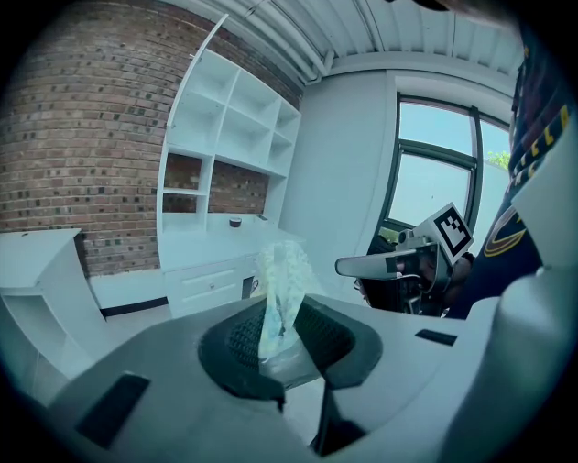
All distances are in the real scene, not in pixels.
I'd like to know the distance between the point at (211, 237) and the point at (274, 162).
37.5 in
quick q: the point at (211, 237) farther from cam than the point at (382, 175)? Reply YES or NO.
NO
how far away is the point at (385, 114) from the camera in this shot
37.3 in
